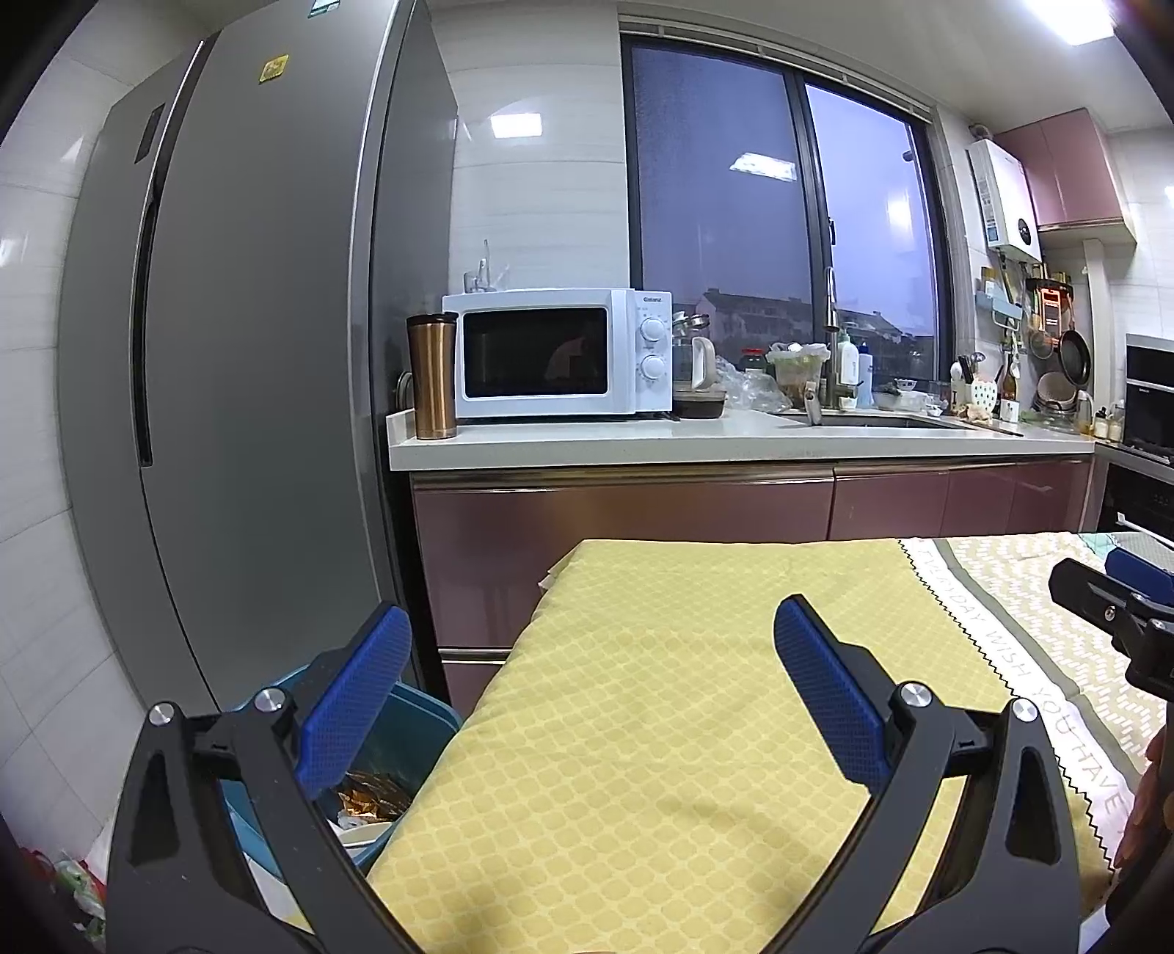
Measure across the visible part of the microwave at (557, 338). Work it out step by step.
True size ≈ 24.4 cm
Edge pixels: (556, 288), (560, 415)
Size in pixels = √((560 - 556)² + (415 - 288)²) = 127 px
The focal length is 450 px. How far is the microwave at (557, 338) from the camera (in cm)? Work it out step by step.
Depth = focal length × true size / size in pixels = 450 × 24.4 / 127 = 86.5 cm
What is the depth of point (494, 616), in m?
0.734
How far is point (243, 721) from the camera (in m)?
0.053
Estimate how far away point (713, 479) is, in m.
0.706
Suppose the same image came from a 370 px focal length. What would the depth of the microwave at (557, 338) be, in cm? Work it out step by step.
Depth = focal length × true size / size in pixels = 370 × 24.4 / 127 = 71.1 cm
